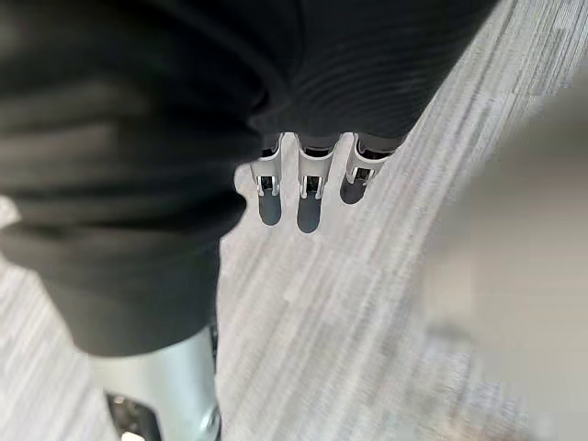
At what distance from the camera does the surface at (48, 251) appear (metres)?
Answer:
Approximately 0.043m.
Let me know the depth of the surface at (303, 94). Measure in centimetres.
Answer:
Approximately 6.4cm.
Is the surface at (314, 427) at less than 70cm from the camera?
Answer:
Yes.
